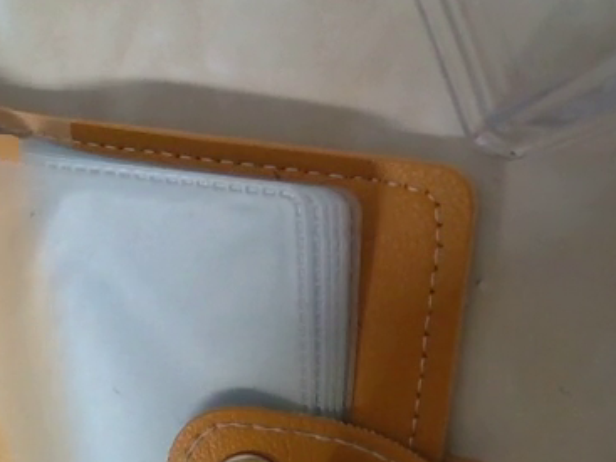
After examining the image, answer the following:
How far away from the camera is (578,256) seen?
3.11 inches

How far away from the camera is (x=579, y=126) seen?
7.6 cm

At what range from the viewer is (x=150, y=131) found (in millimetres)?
94

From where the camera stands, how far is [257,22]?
0.297 feet

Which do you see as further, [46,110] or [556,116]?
[46,110]

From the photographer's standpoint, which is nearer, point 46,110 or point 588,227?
point 588,227

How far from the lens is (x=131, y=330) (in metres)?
0.092

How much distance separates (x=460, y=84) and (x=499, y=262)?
0.89 inches

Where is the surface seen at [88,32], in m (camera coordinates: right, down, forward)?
(-0.033, -0.030, 0.102)

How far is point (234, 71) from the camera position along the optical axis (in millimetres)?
93

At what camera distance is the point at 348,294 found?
84 millimetres

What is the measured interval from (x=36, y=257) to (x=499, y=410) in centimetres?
6.7

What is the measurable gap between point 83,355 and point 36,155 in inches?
1.13

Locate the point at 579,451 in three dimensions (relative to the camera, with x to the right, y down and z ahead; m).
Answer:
(0.035, 0.029, 0.083)

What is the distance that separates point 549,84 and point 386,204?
0.078 ft

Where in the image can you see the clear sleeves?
(192, 293)

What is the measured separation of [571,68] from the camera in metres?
0.075
